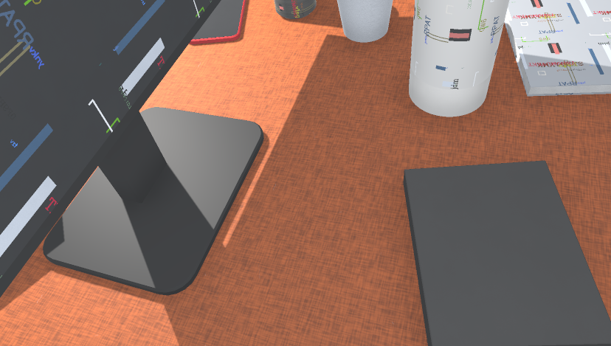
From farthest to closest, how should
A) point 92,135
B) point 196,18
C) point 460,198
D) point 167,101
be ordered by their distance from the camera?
point 167,101
point 196,18
point 460,198
point 92,135

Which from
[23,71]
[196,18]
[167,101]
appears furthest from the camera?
[167,101]

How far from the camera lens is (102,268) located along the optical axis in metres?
0.442

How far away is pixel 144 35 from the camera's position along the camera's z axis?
428mm

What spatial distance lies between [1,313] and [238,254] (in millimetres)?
225

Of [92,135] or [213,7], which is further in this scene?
[213,7]

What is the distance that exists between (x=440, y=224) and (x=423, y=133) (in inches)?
5.34

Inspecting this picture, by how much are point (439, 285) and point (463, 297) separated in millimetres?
20

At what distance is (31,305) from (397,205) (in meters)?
0.358

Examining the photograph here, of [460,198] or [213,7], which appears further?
[213,7]

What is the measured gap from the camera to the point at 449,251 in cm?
39.5

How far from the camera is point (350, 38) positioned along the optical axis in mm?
634

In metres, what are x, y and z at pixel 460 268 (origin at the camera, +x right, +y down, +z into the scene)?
(0.126, 0.078, 0.385)

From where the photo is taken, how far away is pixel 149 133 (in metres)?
0.477

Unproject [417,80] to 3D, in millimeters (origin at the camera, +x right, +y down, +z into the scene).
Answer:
(123, -102, 515)

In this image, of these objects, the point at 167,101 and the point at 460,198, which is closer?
the point at 460,198

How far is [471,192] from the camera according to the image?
1.411ft

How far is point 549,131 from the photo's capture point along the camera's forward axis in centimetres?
49.5

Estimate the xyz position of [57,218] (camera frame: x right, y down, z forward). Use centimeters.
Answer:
(-19.5, 3.5, 36.8)

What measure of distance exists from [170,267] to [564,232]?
346 millimetres

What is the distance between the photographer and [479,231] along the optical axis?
40.4 centimetres

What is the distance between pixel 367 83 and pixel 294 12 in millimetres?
175

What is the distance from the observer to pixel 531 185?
427 mm
